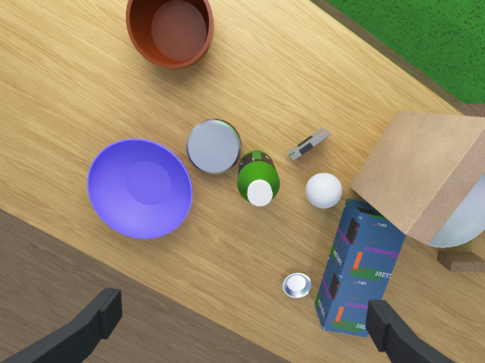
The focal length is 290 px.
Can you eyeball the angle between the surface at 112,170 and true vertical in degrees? 54
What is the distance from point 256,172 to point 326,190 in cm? 13
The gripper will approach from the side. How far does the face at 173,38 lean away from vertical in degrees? 90
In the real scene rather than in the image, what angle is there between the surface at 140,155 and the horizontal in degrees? 31
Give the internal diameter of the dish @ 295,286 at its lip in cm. 5
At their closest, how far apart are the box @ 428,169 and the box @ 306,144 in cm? 8
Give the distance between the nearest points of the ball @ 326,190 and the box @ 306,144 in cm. 4
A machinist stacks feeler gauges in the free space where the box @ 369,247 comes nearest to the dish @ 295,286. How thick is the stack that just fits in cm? 2
